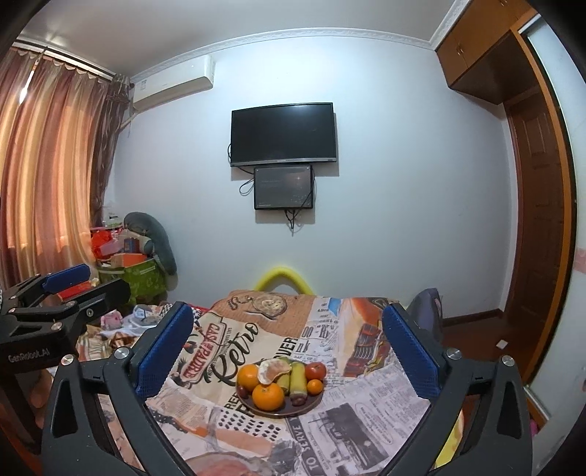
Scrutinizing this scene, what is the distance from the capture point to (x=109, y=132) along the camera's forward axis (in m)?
1.440

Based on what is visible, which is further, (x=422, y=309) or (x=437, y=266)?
(x=437, y=266)

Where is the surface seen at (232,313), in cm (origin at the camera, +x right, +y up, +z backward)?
(-19.0, -24.7, -75.2)

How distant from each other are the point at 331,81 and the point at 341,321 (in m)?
1.604

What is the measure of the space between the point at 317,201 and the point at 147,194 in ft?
4.714

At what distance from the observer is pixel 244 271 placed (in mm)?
1653

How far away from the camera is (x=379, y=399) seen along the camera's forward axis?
0.372 meters

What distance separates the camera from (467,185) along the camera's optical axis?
131.6cm

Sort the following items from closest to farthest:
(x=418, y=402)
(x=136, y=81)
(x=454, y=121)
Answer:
(x=418, y=402), (x=454, y=121), (x=136, y=81)

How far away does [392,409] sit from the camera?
337mm

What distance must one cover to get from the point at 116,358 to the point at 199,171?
1747mm

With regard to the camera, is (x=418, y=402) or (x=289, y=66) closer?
(x=418, y=402)

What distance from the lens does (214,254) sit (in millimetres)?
1667

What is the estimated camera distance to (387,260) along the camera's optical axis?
4.913ft

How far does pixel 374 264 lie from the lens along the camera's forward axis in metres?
1.514

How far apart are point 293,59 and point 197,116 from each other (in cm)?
89.5

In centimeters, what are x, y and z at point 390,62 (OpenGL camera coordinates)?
(84.2, 144.8, -124.4)

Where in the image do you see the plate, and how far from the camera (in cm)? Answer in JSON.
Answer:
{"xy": [312, 404], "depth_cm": 37.1}
